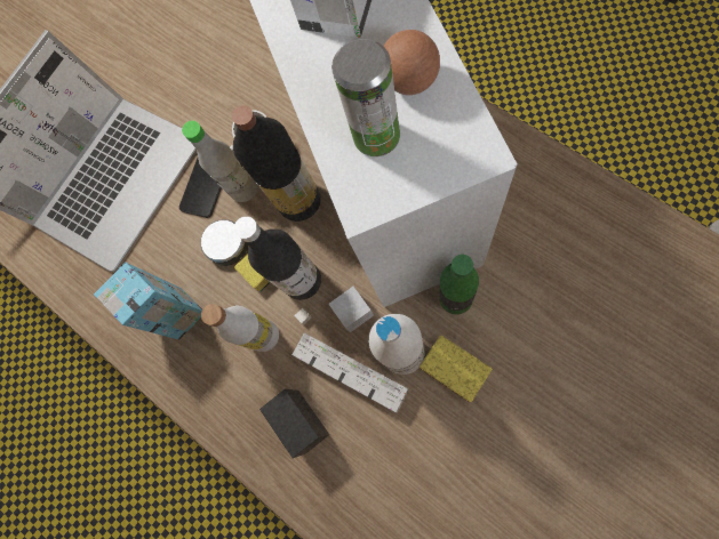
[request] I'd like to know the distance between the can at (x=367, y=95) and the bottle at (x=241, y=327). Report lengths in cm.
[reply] 46.1 centimeters
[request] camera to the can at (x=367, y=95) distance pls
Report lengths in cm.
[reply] 46.2 centimeters
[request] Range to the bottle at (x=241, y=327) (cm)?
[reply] 80.6 centimeters
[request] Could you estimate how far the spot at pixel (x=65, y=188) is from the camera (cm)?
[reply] 109.2 centimeters
